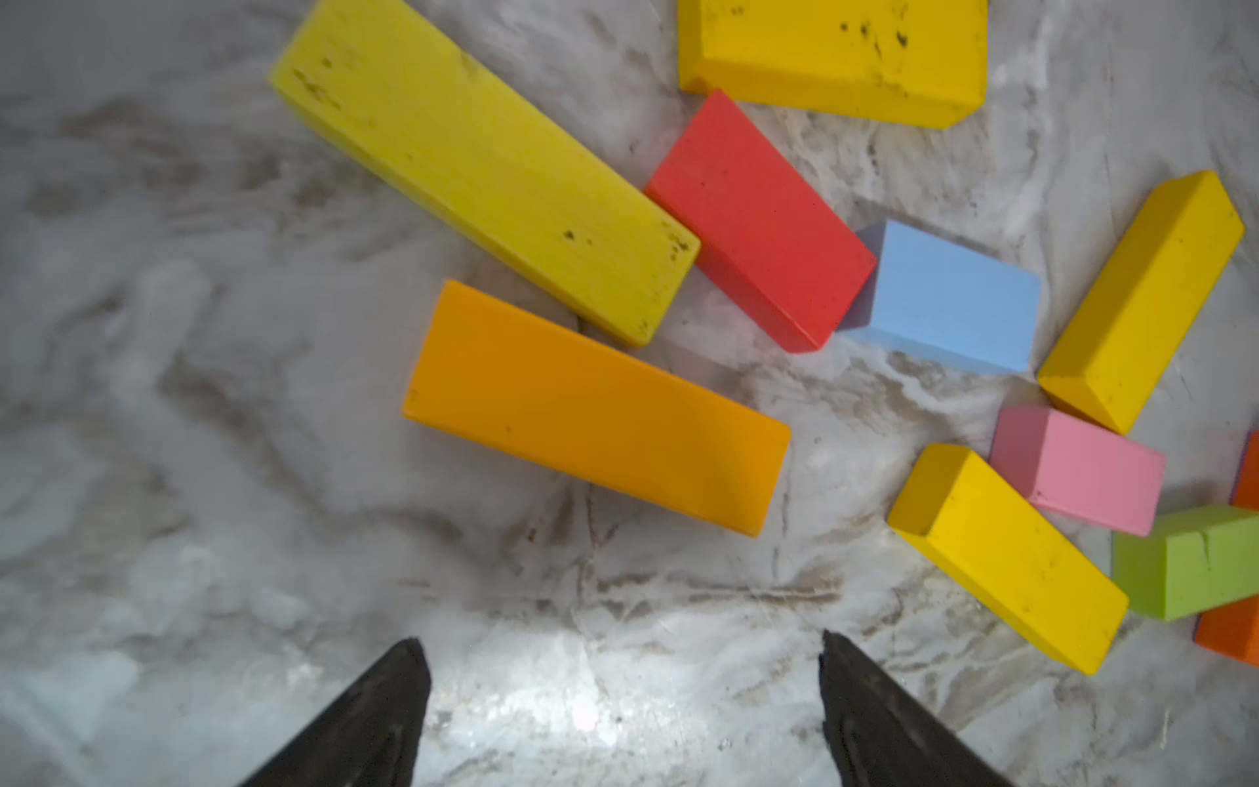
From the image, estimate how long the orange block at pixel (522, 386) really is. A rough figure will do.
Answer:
about 9 centimetres
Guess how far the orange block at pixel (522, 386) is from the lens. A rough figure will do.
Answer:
about 10 centimetres
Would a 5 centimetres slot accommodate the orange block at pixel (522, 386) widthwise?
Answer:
yes
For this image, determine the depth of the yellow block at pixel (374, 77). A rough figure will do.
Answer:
about 9 centimetres
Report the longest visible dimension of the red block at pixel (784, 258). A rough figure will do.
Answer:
about 6 centimetres
